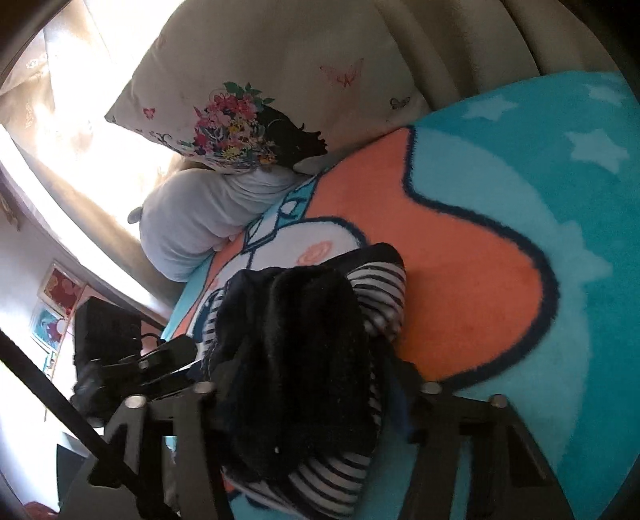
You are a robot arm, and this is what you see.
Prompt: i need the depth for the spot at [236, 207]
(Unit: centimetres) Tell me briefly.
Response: About 35.9 centimeters from the camera.

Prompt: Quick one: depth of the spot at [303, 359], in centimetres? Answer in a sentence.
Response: The spot at [303, 359] sits about 8.6 centimeters away.

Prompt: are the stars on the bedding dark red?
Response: No, the stars are pale blue.

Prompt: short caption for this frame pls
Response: Gripper over striped and black fabric on a bed

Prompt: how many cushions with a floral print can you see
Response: There's one, at the top of the photo.

